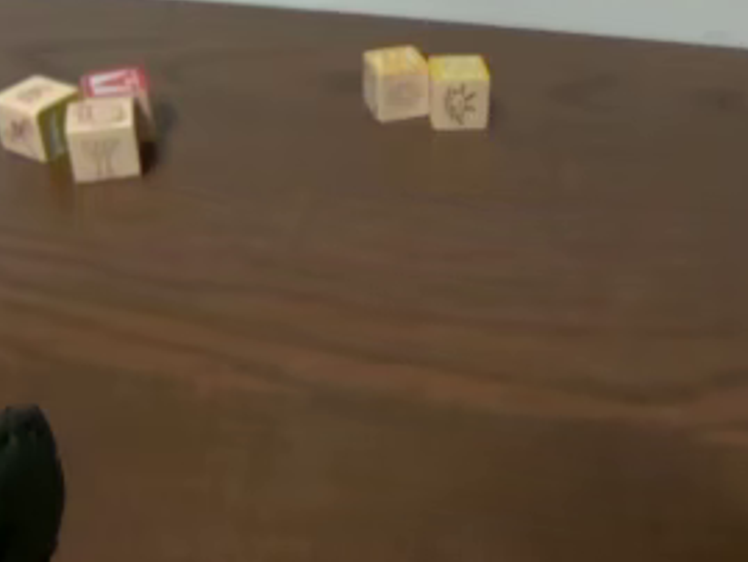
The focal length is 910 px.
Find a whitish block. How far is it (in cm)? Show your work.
Position in the image: (101, 115)
Endpoints: (98, 97), (108, 180)
Span in the image = √((108 - 98)² + (180 - 97)²) = 84 px
Real span ≈ 4.0 cm
Distance = focal length × real span / span in the image = 910 × 4.0 / 84 = 43.3 cm
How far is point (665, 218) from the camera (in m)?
0.427
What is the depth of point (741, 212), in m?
0.435
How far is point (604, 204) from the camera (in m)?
0.433
